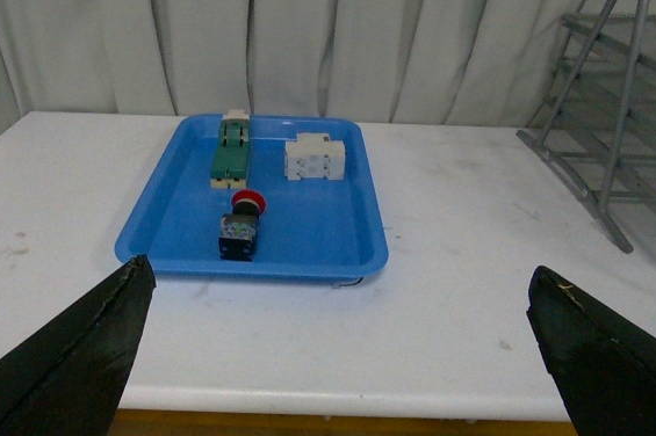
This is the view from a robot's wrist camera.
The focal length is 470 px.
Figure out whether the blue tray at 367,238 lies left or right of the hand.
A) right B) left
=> A
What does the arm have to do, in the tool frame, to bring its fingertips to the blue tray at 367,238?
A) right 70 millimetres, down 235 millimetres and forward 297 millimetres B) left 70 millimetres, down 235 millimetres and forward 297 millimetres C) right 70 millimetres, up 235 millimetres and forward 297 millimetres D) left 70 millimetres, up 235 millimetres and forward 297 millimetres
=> A
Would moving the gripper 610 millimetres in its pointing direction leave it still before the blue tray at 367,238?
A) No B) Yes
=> A
